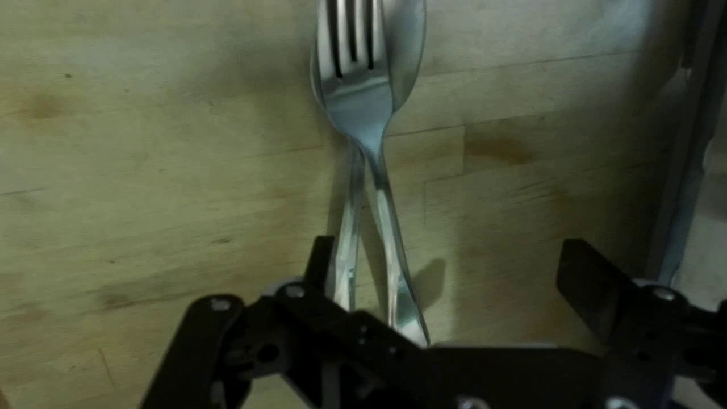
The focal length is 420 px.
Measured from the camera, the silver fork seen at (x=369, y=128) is 161 mm away.
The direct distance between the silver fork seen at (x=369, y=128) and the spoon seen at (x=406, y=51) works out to 31 mm.
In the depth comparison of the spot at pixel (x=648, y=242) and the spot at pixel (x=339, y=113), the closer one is the spot at pixel (x=339, y=113).
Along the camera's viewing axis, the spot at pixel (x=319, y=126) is 165 mm out.
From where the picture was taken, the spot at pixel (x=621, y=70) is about 200 mm away.
